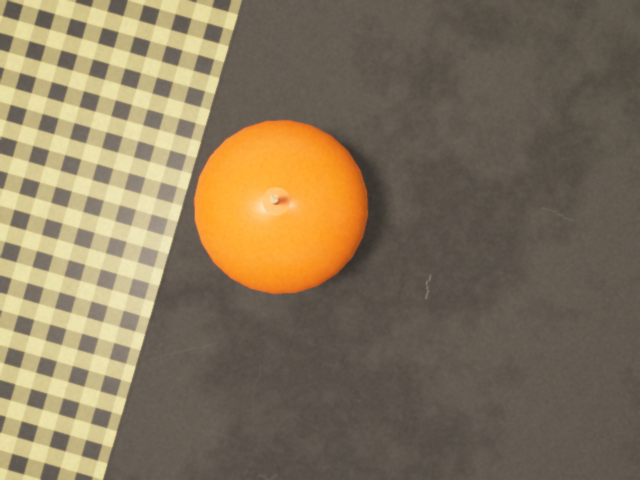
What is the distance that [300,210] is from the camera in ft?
0.660

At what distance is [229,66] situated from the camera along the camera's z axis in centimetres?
25.9

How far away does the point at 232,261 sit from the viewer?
21.0 centimetres

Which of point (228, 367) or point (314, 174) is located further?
point (228, 367)

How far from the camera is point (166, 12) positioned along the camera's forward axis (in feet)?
2.958

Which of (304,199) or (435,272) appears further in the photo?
(435,272)

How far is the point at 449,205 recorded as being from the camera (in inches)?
10.16

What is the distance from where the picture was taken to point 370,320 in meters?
0.257

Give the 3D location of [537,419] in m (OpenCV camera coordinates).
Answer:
(0.089, 0.073, 0.257)

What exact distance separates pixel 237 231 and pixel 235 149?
0.028 m

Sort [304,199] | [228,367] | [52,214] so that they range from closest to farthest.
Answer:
[304,199], [228,367], [52,214]

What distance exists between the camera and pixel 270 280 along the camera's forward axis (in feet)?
0.694

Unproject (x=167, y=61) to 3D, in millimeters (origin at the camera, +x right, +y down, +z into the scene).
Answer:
(-218, -256, 900)

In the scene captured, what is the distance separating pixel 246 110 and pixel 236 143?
52 millimetres

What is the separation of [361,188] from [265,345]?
8.1cm

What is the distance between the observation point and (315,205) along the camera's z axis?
0.663 ft

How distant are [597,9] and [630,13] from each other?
0.045 ft

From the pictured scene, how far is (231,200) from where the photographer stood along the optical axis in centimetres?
20.3

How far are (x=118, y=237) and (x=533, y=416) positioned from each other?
74.5 centimetres

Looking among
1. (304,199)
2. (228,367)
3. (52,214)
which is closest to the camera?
(304,199)

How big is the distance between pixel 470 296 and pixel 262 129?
0.111 metres

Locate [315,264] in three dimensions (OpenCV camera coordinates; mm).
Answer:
(-2, 8, 209)

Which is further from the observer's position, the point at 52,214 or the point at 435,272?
the point at 52,214
